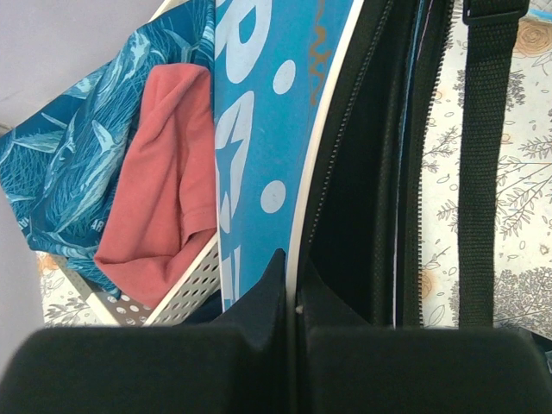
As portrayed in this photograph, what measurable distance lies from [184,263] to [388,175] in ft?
0.718

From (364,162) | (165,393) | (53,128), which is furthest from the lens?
(53,128)

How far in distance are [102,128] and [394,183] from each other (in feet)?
0.847

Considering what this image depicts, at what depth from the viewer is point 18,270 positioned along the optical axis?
0.488 m

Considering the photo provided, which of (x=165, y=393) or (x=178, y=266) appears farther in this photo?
(x=178, y=266)

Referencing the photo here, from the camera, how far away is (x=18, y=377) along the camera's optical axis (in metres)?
0.033

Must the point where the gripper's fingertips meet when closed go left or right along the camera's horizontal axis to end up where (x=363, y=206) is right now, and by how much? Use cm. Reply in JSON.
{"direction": "right", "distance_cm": 2.2}

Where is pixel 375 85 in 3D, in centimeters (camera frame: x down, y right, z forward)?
(-3.8, 3.1, 11.3)

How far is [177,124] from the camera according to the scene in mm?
301

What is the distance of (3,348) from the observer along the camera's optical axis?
43.6cm

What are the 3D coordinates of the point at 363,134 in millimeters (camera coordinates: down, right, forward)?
(-23, 28, 116)

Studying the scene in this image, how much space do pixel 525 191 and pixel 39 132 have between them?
43.5cm

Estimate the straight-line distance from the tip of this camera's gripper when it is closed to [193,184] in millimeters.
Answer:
178

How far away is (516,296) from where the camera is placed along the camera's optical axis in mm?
288

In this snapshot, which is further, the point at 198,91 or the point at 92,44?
the point at 92,44

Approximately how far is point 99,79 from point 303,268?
0.304 m

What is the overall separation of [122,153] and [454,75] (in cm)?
30.4

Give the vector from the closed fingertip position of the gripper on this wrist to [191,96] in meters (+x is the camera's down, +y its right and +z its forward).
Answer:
(-0.109, -0.074, 0.154)

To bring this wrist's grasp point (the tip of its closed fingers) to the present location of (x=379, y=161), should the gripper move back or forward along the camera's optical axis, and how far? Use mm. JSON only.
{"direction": "back", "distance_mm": 28}

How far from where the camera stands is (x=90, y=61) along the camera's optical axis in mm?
475

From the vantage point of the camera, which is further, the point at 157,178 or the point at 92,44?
the point at 92,44

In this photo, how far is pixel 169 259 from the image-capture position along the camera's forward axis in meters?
0.311

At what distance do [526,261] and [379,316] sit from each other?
238mm

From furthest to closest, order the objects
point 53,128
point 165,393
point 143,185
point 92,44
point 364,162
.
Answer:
point 92,44
point 53,128
point 143,185
point 364,162
point 165,393

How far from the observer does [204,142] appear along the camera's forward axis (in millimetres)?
307

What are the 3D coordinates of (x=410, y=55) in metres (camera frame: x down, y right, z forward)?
(-0.047, 0.042, 0.114)

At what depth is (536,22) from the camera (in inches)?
12.72
